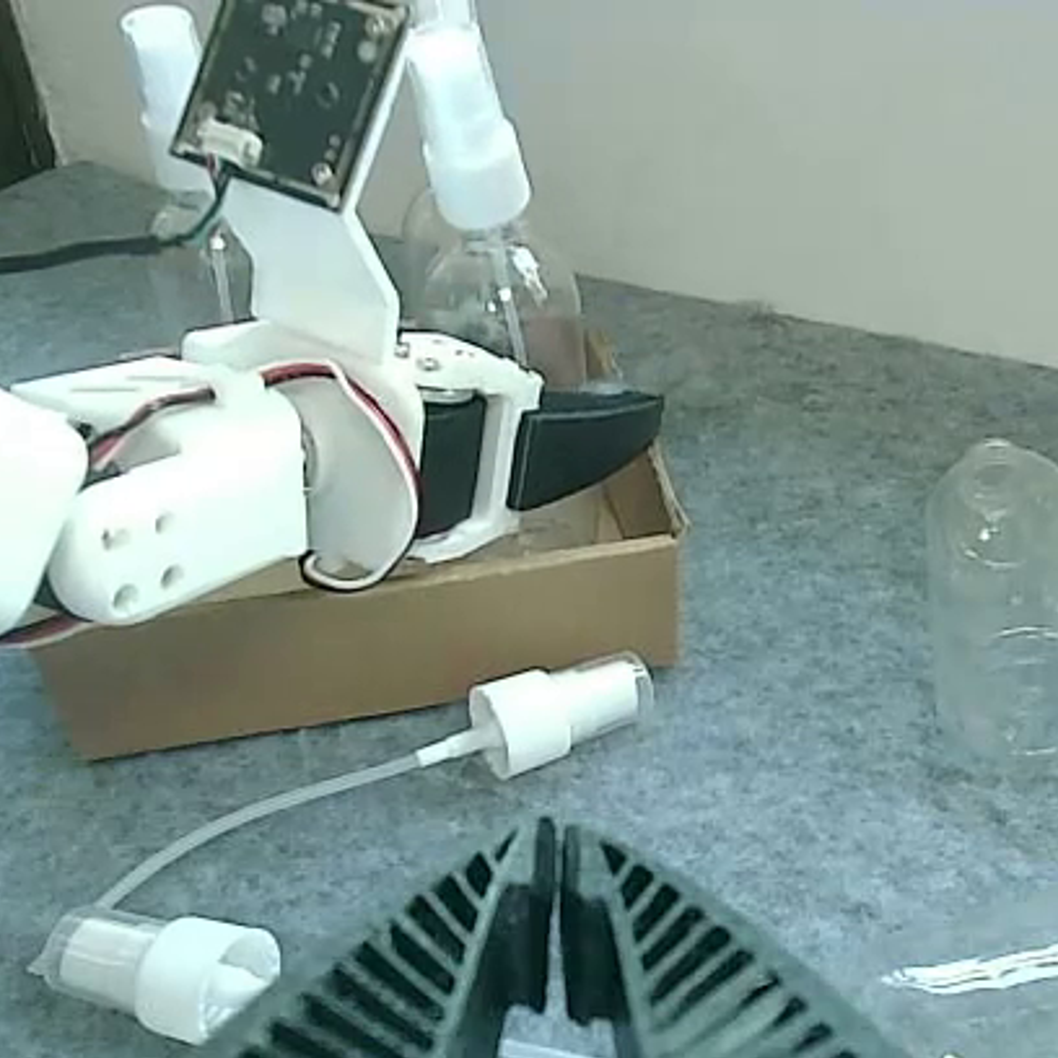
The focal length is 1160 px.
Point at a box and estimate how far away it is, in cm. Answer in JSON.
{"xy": [379, 649], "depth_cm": 28.0}
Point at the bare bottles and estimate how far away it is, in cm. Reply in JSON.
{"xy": [1015, 610], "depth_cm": 31.6}
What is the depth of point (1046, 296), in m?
0.422
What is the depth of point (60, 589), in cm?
19.0
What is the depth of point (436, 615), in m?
0.277
